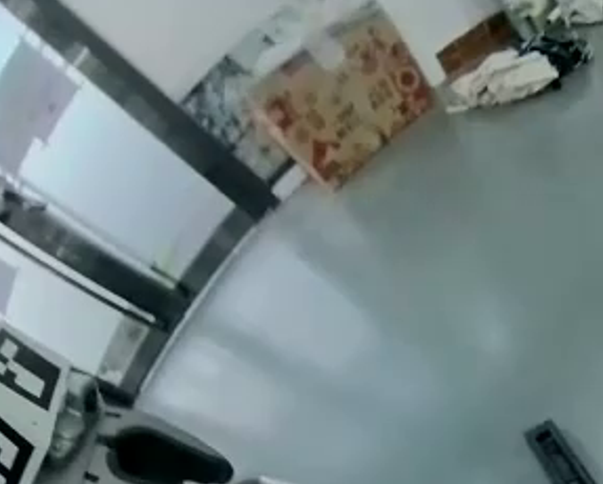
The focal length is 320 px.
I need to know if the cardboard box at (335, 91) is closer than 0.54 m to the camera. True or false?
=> false
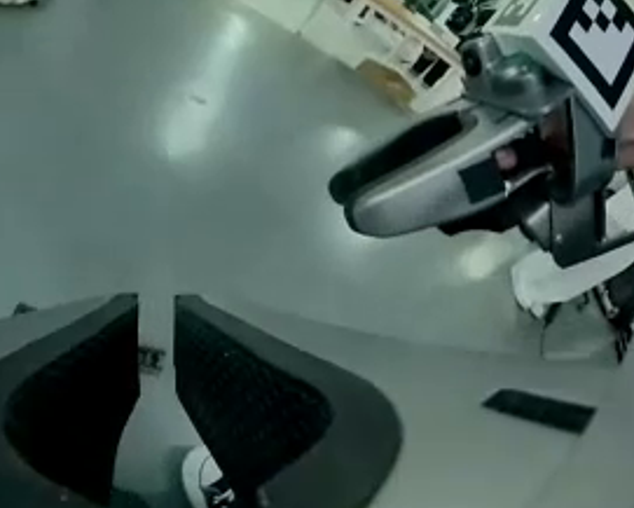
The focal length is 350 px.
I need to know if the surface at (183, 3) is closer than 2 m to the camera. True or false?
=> true
